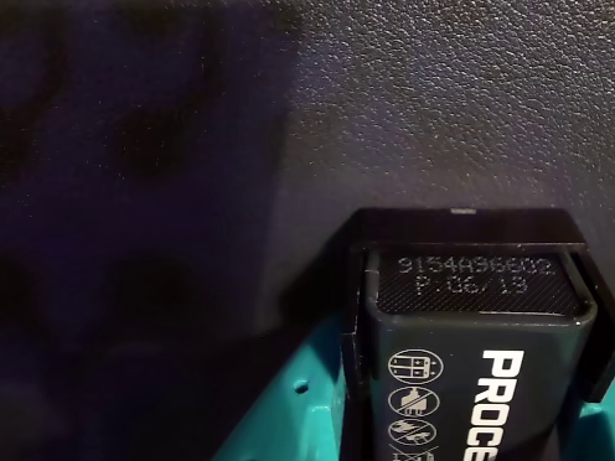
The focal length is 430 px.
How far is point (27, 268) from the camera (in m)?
0.129
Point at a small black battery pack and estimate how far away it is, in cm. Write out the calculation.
Position in the image: (477, 326)
Opposite edges: (372, 369), (574, 369)
Size in pixels = 574 - 372 = 202 px
Physical size: about 4.0 cm
Depth = focal length * physical size / size in pixels = 430 * 4.0 / 202 = 8.5 cm
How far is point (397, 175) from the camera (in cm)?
10.6
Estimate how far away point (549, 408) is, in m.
0.091
